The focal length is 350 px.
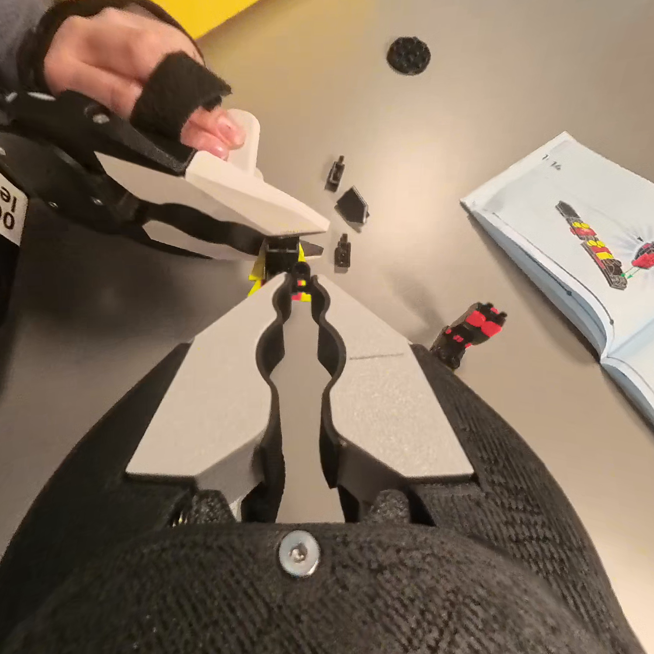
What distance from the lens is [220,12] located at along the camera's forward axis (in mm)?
237

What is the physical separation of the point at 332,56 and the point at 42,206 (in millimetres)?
233

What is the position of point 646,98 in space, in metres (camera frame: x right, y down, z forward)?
(0.241, -0.175, 0.277)

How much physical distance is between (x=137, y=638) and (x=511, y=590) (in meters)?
0.05

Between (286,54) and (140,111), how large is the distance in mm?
176

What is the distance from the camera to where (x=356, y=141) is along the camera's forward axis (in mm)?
245

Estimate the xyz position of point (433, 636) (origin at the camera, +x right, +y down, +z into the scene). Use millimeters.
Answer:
(12, 37, 46)

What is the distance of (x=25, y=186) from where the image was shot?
172mm

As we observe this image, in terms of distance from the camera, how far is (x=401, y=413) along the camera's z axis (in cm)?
7.8

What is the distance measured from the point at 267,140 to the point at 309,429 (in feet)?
0.64

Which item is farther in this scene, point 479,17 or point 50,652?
point 479,17

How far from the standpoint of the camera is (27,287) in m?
0.20

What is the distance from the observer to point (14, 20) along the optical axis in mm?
172

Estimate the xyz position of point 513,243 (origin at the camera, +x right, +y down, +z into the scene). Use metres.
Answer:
(0.118, -0.055, 0.233)

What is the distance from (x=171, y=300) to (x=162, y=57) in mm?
124

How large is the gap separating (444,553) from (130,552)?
0.04m

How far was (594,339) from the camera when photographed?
225 millimetres

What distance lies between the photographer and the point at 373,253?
0.23 metres

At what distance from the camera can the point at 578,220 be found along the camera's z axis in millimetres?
233
